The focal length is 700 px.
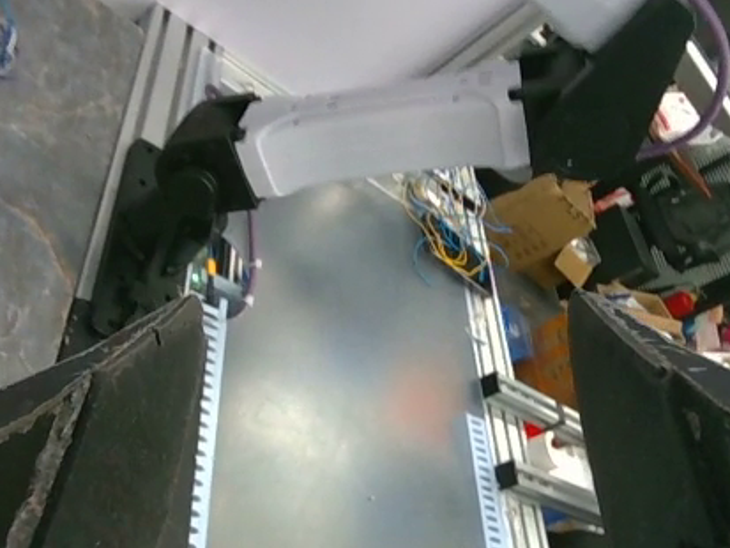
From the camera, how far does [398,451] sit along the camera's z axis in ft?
2.27

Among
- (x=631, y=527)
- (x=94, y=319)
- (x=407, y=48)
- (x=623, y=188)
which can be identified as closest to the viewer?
(x=631, y=527)

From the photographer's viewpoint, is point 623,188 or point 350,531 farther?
point 623,188

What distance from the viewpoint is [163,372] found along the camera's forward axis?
0.403 feet

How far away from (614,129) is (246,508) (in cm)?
37.3

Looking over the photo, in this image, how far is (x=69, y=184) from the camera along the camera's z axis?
0.54 metres

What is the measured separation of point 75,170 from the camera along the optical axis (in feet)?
1.82

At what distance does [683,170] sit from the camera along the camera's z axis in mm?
3326

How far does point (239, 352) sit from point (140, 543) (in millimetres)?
488

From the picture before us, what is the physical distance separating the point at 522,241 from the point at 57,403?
307.7 centimetres

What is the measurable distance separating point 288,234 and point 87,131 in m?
0.22

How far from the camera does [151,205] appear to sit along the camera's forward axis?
1.737ft

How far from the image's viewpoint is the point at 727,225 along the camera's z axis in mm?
3891

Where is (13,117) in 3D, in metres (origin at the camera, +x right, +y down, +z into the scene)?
(-0.271, -0.121, 0.534)

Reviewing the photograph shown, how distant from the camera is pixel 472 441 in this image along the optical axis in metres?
0.80

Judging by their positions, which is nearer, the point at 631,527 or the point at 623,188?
the point at 631,527

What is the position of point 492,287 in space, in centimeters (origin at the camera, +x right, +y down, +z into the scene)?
(18.6, 1.8, 101.0)

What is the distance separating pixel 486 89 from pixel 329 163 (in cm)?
11.7

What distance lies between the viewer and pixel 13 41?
0.56m

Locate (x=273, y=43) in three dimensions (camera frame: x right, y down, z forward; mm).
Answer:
(-106, -267, 788)

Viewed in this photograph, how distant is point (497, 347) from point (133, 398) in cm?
86.6

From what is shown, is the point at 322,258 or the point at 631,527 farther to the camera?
the point at 322,258

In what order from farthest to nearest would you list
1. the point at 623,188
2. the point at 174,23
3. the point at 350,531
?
the point at 623,188 → the point at 174,23 → the point at 350,531
